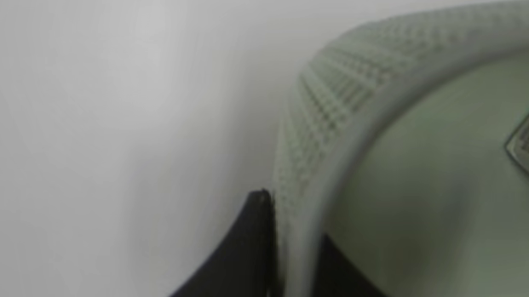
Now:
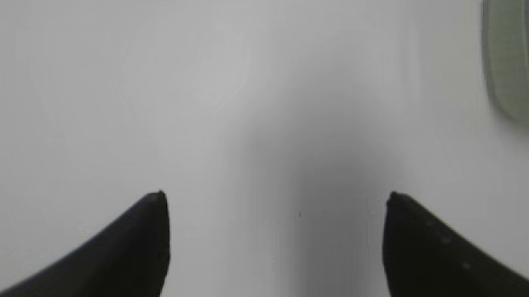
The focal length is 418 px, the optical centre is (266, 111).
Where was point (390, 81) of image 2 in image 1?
[170, 53]
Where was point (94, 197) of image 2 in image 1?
out of view
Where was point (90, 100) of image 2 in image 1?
out of view
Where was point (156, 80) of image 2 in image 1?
out of view
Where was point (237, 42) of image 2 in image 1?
out of view
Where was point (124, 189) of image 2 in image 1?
out of view
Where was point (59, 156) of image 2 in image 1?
out of view
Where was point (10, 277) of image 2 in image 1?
out of view
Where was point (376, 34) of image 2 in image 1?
out of view
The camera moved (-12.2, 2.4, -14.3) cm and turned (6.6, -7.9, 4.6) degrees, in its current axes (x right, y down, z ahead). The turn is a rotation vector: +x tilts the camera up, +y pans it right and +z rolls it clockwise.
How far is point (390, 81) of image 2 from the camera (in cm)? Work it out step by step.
Match in image 1: (170, 53)
Lens distortion: small
With the camera's turn undone = (170, 53) rotated by (-6.6, 7.9, -4.6) degrees = (227, 108)
Parallax in x = 227 - 390 = -163 px
Pixels from centre = 227 - 266 = -39 px
Depth = (focal length * move right - pixels from centre * move ahead) / parallax = (418 * (-12.2) - (-39) * (-14.3)) / (-163) = (-5099.6 - 557.7) / (-163) = -5657.3 / (-163) = 34.7 cm
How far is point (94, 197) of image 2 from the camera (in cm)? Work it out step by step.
Match in image 1: out of view, so can't triangulate
Estimated depth: about 35.4 cm
